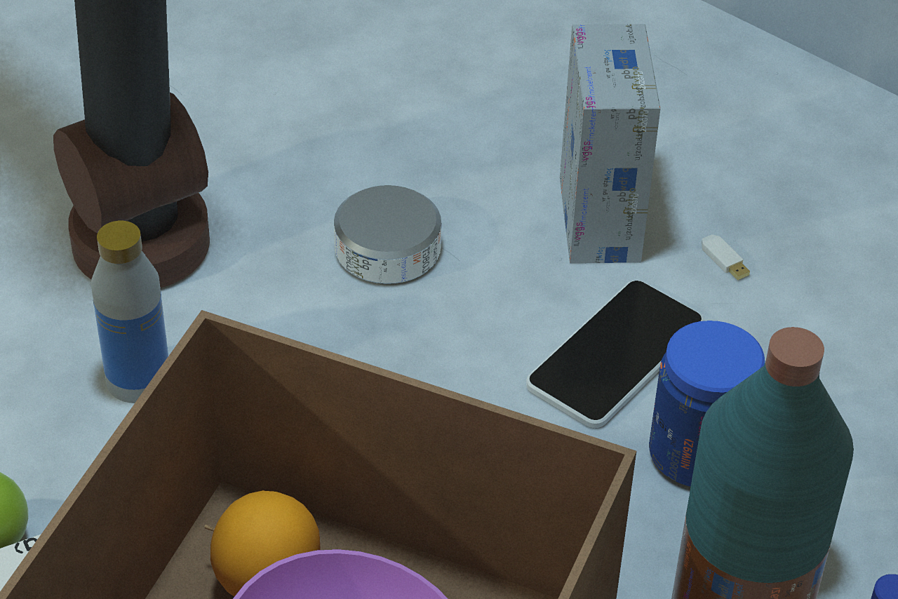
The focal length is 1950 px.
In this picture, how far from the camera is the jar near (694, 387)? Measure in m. 1.32 m
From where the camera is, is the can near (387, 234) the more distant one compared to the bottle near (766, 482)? yep
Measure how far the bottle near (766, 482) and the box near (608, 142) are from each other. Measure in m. 0.44 m
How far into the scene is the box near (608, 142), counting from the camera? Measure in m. 1.46 m
